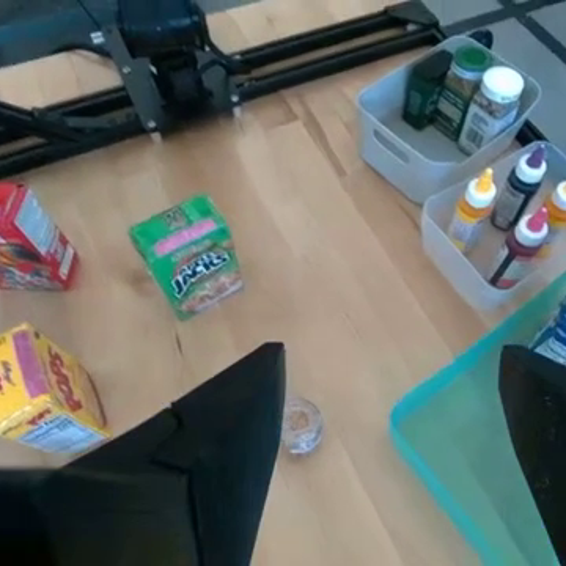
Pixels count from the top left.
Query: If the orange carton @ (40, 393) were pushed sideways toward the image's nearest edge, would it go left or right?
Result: left
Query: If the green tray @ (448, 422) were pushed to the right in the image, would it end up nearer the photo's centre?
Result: no
